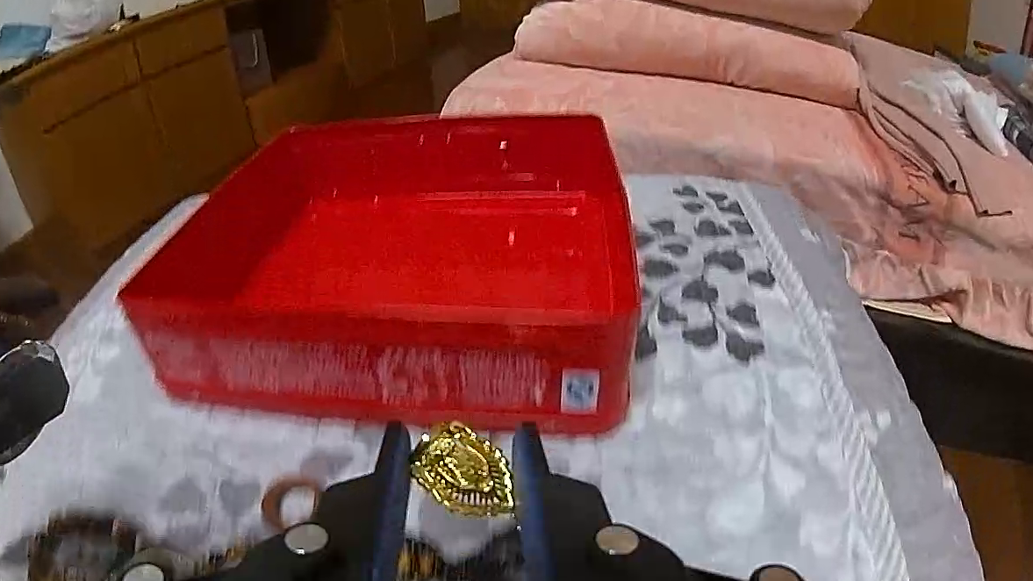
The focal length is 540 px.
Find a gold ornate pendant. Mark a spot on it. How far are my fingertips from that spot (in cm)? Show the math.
Where the fingertips would meet: pixel (466, 458), depth ≈ 12.9 cm
Gold ornate pendant: pixel (463, 470), depth ≈ 11.9 cm
Ahead = object depth - fingertip depth = 11.9 - 12.9 = -1.0 cm
Right of the fingertips ≈ -0.1 cm
Down from the fingertips ≈ 0.0 cm
Distance = √(ahead² + right² + down²) = √((-1.0)² + (-0.1)² + 0.0²) = 1.0 cm
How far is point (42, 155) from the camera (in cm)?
114.6
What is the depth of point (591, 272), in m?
0.32
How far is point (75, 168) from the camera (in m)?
1.22
